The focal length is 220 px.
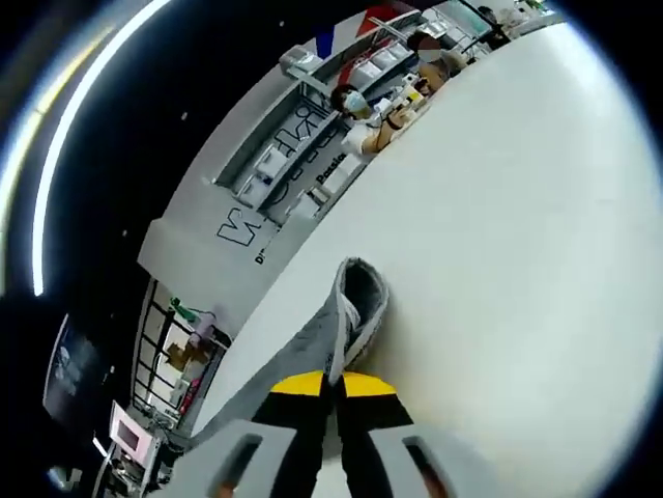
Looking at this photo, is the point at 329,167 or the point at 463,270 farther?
the point at 329,167

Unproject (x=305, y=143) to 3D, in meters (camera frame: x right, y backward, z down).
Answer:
(-0.276, -1.883, -1.194)

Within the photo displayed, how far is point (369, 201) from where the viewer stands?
0.456m

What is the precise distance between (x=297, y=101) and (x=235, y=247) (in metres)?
2.046

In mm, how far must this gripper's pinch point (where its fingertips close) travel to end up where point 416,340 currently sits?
42

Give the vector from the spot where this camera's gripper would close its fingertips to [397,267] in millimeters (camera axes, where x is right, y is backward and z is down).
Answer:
(48, -69, -54)

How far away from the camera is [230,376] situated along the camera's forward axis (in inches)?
22.03

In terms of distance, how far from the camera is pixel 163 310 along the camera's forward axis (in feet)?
10.436

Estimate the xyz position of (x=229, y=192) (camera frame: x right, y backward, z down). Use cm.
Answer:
(-130.3, -240.7, -92.0)

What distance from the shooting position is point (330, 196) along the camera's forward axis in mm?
2183

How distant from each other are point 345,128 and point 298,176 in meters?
0.886

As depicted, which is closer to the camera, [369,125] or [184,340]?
[369,125]

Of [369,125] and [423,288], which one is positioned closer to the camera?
[423,288]

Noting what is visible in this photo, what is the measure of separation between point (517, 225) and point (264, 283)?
2860 millimetres

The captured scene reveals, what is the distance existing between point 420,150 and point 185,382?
3.423 metres

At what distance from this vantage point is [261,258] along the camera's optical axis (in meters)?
2.696

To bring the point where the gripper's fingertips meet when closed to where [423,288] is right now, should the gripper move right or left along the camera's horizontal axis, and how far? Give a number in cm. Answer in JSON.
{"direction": "right", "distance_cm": 5.4}

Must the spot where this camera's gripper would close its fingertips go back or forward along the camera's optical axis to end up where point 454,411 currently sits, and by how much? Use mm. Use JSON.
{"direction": "back", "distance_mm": 57}

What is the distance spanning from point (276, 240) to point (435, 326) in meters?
1.551

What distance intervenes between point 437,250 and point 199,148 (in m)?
3.251

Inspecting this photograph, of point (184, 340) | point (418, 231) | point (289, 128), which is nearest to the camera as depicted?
point (418, 231)

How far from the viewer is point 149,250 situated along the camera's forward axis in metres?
2.296

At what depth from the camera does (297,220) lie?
1662mm

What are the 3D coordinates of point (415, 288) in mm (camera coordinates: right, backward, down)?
(62, -155, 17)

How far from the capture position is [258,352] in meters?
0.442

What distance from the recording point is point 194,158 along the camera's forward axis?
2.276 metres

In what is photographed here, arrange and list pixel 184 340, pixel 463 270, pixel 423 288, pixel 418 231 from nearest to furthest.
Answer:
1. pixel 463 270
2. pixel 423 288
3. pixel 418 231
4. pixel 184 340
